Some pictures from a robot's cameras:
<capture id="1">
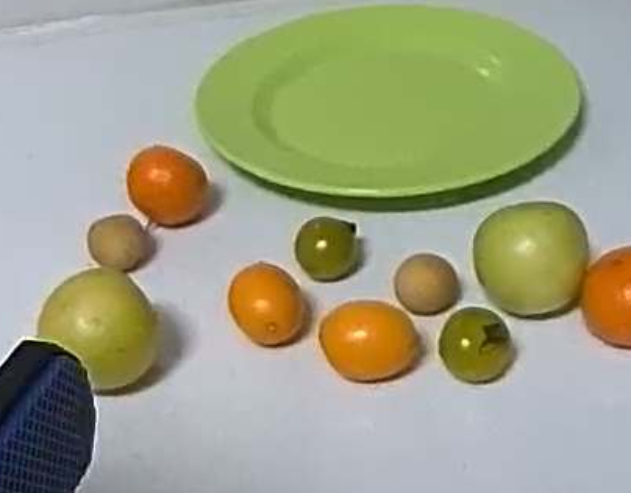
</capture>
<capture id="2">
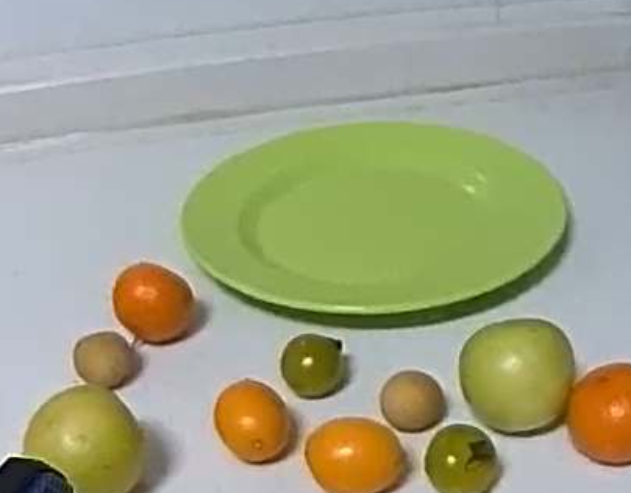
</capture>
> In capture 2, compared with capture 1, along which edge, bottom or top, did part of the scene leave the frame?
bottom
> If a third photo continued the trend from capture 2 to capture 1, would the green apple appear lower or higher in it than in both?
higher
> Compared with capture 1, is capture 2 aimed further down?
no
